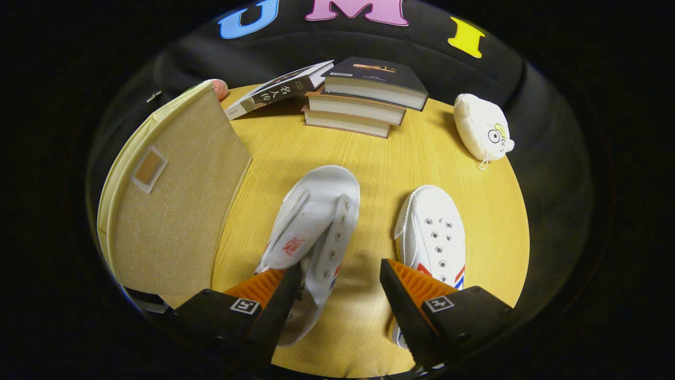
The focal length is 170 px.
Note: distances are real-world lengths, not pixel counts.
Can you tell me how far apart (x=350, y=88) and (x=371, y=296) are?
343 mm

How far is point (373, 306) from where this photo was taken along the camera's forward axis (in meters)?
0.172

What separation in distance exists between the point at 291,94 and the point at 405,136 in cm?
23.5

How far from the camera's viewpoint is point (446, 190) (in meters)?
0.248

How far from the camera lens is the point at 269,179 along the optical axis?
0.257 meters

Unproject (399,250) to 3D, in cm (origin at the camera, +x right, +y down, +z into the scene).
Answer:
(6.6, 7.2, 18.3)

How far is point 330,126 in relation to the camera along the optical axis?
0.308 m

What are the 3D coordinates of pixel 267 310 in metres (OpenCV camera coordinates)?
(-0.040, 0.069, 0.066)

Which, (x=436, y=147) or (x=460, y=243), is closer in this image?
(x=460, y=243)

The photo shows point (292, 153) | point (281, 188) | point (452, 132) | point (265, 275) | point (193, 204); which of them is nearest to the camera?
point (265, 275)

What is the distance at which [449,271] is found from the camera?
0.139 m

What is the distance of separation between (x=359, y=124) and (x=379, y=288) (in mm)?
300

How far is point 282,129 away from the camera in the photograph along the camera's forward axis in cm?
31.3

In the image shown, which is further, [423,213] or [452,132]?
[452,132]

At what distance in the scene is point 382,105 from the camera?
23.7cm

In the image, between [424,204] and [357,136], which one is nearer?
[424,204]

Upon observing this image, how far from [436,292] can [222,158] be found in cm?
28.4

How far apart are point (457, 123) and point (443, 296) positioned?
1.230 feet

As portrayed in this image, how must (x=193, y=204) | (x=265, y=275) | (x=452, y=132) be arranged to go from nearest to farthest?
1. (x=265, y=275)
2. (x=193, y=204)
3. (x=452, y=132)

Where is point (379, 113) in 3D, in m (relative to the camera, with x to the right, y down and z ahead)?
(0.063, -0.160, 0.255)

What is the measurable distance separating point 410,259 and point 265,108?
471 millimetres

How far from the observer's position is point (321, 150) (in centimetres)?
28.4

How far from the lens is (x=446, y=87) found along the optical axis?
462 millimetres
